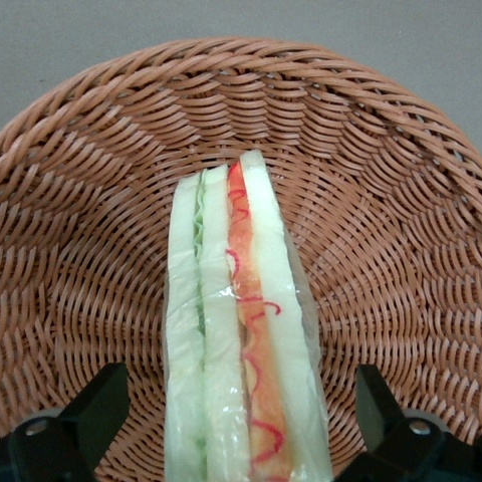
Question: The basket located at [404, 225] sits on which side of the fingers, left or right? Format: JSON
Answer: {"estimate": "right"}

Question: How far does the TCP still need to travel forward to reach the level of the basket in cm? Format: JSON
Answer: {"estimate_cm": 6.6}

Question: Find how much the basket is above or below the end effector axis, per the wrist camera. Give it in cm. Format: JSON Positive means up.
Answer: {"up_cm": 5.4}

